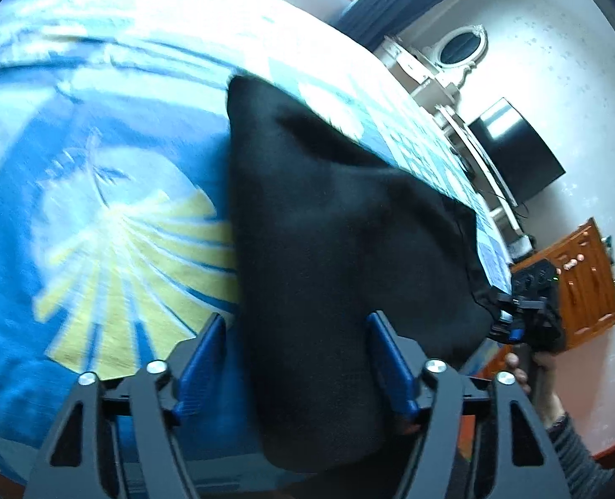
Query: Of the two, pixel [294, 69] and pixel [475, 393], which one is farther back? Answer in a sentence.
Result: Pixel [294, 69] is the farther one.
Query: What is the depth value of pixel [340, 401]? Tell me briefly.
Result: 104 mm, roughly.
Query: What's the depth to pixel [167, 52]? Tell me briefly.
Result: Depth: 197 mm.
Query: Between pixel [294, 69] and pixel [475, 393], what's the distance? Tell me briefly.
Result: 453 mm or so.
Query: Is pixel [377, 109] nearer to the point the photo was taken from than pixel [183, 369]?
Result: no
Query: Along the viewing direction, how far away is pixel [505, 316]? Answer in a sentence.
Result: Pixel [505, 316] sits about 253 mm away.
